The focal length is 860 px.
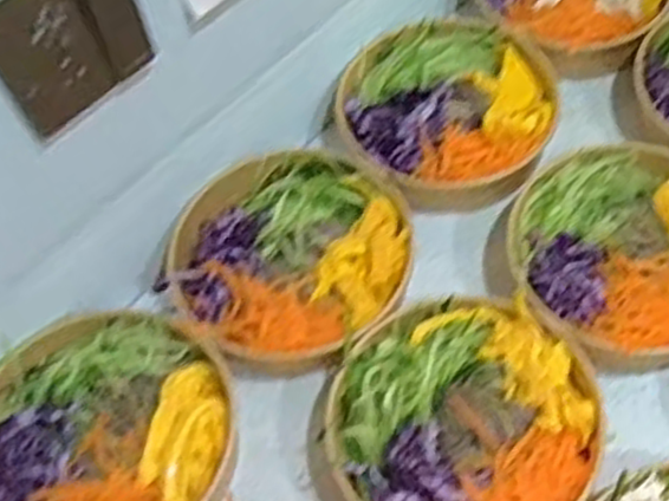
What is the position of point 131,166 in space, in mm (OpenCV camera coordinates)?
(-134, -56, 592)

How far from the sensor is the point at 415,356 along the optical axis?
22.03 inches

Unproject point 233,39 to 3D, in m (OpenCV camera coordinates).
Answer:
(-0.069, -0.147, 0.617)

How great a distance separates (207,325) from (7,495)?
16.0cm

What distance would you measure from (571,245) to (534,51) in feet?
0.614

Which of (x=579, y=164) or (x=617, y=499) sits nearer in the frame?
(x=617, y=499)

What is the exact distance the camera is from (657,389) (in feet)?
1.896

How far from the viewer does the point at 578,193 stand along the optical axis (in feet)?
2.042

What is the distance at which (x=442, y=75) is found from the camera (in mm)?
690

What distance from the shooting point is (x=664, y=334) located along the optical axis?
56.3 cm

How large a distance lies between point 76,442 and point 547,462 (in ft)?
0.982

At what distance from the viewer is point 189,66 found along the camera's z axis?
58.5 cm

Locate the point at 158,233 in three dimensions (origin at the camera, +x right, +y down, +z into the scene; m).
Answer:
(-0.126, -0.012, 0.639)

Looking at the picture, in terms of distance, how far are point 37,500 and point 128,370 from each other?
0.311ft

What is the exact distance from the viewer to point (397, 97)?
2.268 ft

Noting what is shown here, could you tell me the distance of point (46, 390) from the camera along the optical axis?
0.577m

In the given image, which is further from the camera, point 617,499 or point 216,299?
point 216,299

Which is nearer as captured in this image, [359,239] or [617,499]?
[617,499]

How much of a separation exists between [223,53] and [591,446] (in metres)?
0.363

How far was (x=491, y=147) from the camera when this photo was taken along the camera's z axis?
0.646 m

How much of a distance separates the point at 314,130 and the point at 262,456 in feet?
0.915

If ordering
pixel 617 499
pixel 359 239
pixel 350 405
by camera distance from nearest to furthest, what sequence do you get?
pixel 617 499, pixel 350 405, pixel 359 239

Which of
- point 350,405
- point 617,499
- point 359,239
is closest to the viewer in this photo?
point 617,499
